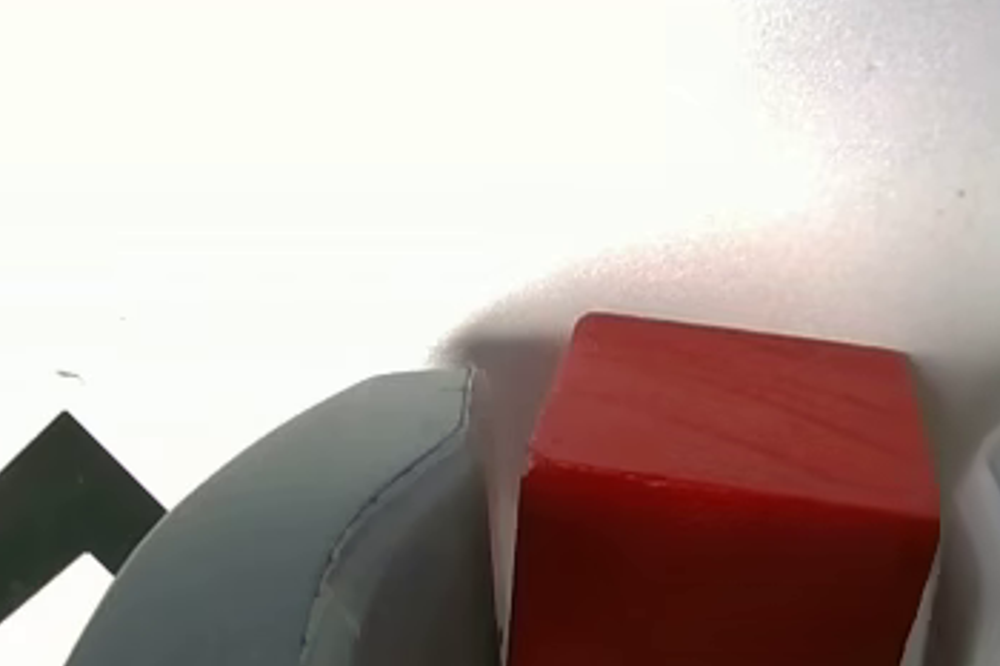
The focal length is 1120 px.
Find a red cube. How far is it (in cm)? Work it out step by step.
Pixel: (724, 567)
Edge pixels: (519, 536), (924, 591)
Size in pixels = √((924 − 519)² + (591 − 536)²) = 409 px
True size ≈ 4.0 cm
Distance from the camera = focal length × true size / size in pixels = 1120 × 4.0 / 409 = 11.0 cm
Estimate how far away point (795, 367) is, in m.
0.13
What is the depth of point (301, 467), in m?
0.10
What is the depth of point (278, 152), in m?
0.14
